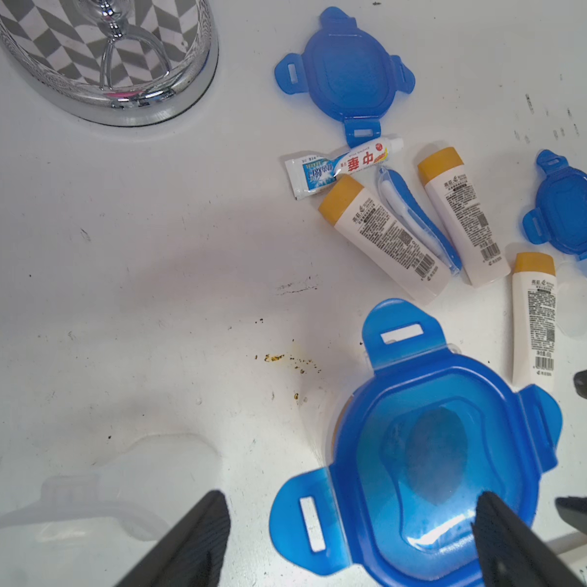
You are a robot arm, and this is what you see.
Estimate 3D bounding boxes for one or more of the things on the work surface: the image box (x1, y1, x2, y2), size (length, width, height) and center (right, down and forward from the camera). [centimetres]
1. toothpaste tube: [285, 135, 403, 200], [10.6, 2.8, 1.8], [4.8, -10.4, 28.8] cm

